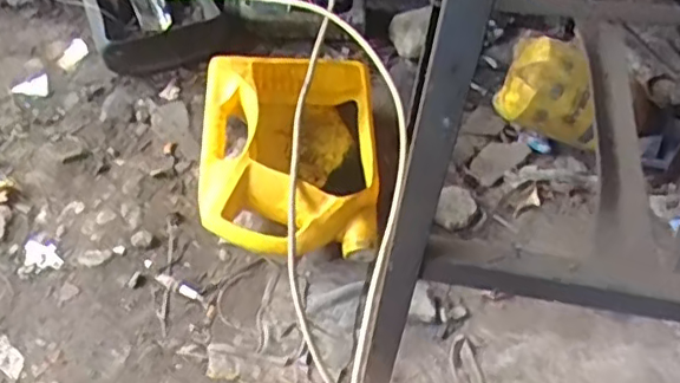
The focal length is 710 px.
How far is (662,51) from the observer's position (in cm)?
113.0

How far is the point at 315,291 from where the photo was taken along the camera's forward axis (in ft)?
2.935

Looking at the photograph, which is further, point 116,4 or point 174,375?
point 116,4

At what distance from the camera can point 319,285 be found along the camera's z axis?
2.943 feet

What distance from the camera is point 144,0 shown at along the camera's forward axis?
1.165 meters

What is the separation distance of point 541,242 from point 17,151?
2.446 feet

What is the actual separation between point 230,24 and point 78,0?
27.3 centimetres

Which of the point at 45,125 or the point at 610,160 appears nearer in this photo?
the point at 610,160

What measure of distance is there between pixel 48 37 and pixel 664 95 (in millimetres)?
977

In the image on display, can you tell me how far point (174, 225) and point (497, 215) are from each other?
43.8 centimetres

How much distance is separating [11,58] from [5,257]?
1.215ft

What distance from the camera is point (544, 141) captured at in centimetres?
105.3

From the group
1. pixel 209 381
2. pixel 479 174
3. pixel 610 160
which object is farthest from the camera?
pixel 479 174

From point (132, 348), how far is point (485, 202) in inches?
19.50

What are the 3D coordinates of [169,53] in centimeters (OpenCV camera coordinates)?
(-27.3, -22.0, 114.2)

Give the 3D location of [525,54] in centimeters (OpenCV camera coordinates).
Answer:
(25.6, -18.7, 97.9)

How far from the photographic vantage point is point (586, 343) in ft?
2.801

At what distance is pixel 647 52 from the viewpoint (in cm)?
114.4

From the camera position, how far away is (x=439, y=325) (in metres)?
0.867

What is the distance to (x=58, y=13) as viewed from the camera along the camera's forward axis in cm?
118.5

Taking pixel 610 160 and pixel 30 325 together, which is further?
pixel 30 325

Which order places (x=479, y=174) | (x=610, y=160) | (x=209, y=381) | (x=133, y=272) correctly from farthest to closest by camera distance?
(x=479, y=174) > (x=133, y=272) > (x=209, y=381) > (x=610, y=160)

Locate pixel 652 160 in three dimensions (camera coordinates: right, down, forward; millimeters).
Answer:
(436, -44, 995)
